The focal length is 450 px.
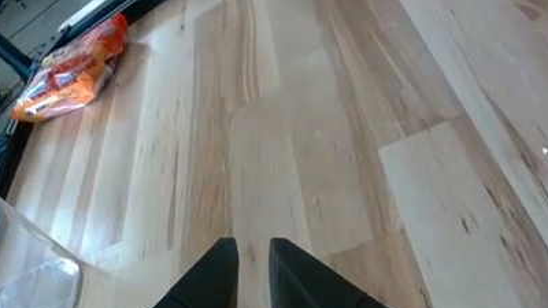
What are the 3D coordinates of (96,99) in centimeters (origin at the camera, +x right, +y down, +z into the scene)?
(-19.1, -5.9, 46.1)

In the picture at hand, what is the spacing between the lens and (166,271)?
0.26m

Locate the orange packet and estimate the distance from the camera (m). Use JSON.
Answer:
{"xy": [71, 70], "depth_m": 0.452}

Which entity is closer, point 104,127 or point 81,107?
point 104,127

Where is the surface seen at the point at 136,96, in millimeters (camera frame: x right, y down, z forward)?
(-132, -55, 416)

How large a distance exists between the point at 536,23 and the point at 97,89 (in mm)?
381

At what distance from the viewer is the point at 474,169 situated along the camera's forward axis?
8.03 inches

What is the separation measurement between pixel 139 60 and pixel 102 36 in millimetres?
59

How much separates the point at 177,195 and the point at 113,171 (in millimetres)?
93

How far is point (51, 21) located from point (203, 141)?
15.451ft

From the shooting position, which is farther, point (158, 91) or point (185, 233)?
point (158, 91)

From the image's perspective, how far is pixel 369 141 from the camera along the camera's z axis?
0.24 metres

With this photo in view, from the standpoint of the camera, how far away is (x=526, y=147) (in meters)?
0.20

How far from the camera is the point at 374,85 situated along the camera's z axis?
26.6 centimetres

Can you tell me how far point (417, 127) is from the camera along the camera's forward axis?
233mm

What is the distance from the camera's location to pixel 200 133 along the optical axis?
1.071ft

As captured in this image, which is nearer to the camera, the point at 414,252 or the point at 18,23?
the point at 414,252

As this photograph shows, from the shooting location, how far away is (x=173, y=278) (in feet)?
0.82
